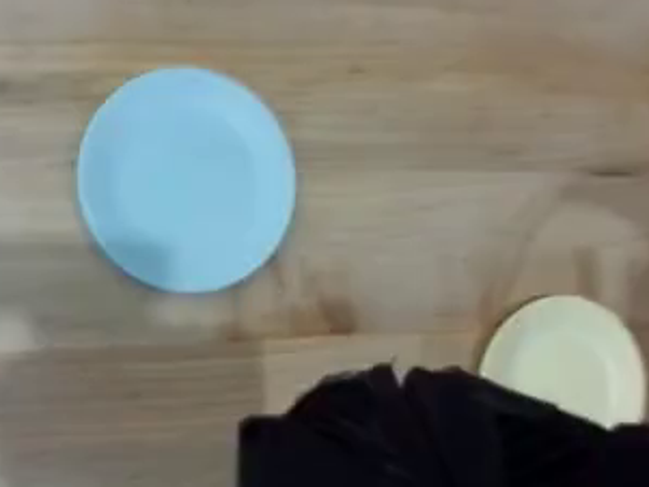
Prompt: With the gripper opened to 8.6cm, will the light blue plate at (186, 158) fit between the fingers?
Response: No.

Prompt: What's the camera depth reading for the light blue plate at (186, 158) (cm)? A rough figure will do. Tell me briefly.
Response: Seen from the camera, the light blue plate at (186, 158) lies at a depth of 41cm.

